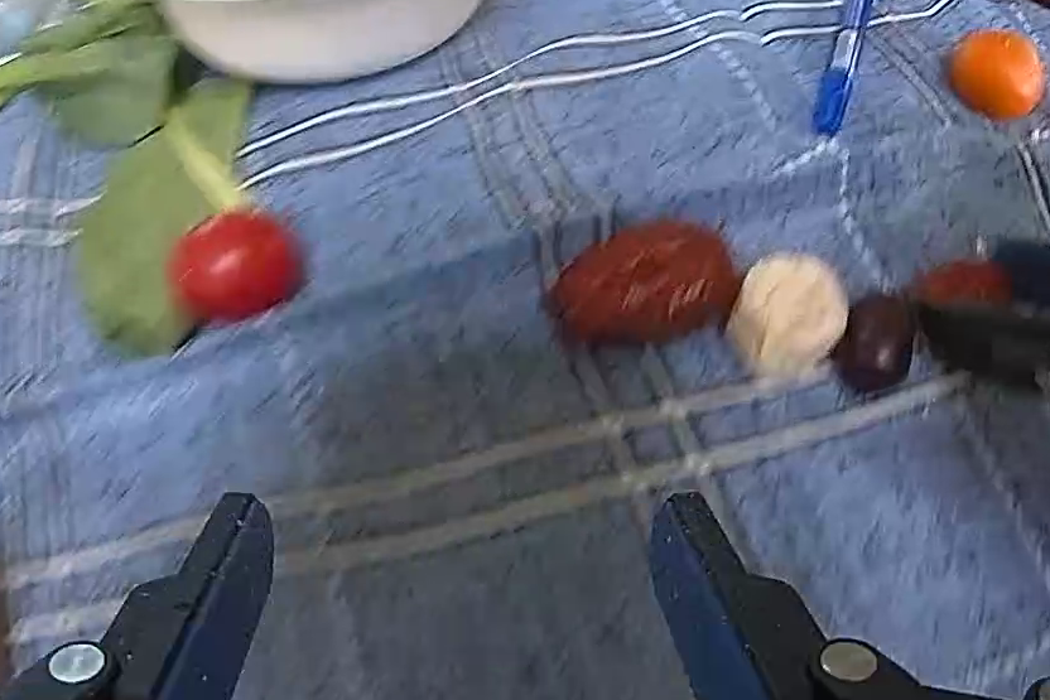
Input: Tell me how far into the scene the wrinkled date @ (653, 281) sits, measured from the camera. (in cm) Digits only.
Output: 17.2
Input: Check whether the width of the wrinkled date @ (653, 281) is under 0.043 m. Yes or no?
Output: yes
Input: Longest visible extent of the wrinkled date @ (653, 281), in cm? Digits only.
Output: 4.4
